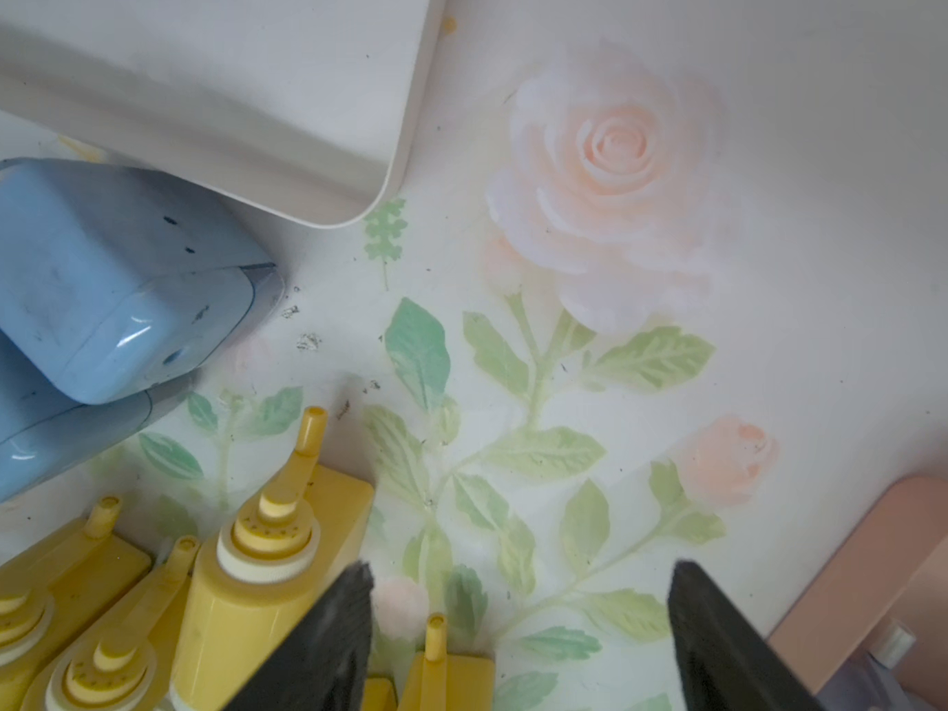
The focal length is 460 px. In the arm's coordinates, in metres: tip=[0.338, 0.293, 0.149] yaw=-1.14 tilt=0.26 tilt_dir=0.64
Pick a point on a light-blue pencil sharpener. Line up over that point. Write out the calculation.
Light-blue pencil sharpener: at (108, 261)
Spot straight below the gripper: (539, 366)
Error right in the image ~ -0.145 m
Error up in the image ~ 0.054 m
Image right, in the arm's axes = (cos(yaw), sin(yaw)) = (cos(-1.14), sin(-1.14)) = (0.418, -0.909)
Image up, in the arm's axes = (-sin(yaw), cos(yaw)) = (0.909, 0.418)
Move = error right * image right + error up * image up = -0.145 * (0.418, -0.909) + 0.054 * (0.909, 0.418) = (-0.012, 0.154) m
Goal = tip + move = (0.338, 0.293) + (-0.012, 0.154) = (0.326, 0.447) m
Distance to move = sqrt((-0.012)**2 + 0.154**2) = 0.154 m
Already lined up (within 0.02 m)? 0.154 >= 0.02, so no
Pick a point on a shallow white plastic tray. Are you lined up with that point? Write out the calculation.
Shallow white plastic tray: at (208, 29)
Spot straight below the gripper: (539, 366)
Error right in the image ~ -0.144 m
Error up in the image ~ 0.141 m
Image right, in the arm's axes = (cos(yaw), sin(yaw)) = (cos(-1.14), sin(-1.14)) = (0.418, -0.909)
Image up, in the arm's axes = (-sin(yaw), cos(yaw)) = (0.909, 0.418)
Move = error right * image right + error up * image up = -0.144 * (0.418, -0.909) + 0.141 * (0.909, 0.418) = (0.068, 0.190) m
Goal = tip + move = (0.338, 0.293) + (0.068, 0.190) = (0.406, 0.483) m
Distance to move = sqrt(0.068**2 + 0.190**2) = 0.202 m
Lined up (within 0.02 m)? 0.202 >= 0.02, so no
